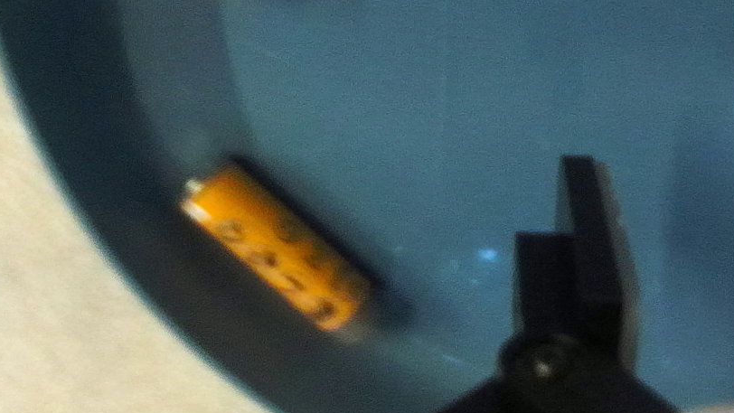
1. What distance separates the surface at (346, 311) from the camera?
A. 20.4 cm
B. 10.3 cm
A. 20.4 cm
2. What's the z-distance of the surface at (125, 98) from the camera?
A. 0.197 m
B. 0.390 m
A. 0.197 m
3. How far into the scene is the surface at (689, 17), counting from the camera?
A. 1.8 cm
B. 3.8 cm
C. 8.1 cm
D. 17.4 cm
D. 17.4 cm
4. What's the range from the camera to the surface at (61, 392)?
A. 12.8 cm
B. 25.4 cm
B. 25.4 cm
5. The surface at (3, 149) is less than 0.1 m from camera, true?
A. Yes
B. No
B. No
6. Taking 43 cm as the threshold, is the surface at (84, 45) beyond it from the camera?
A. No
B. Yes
A. No
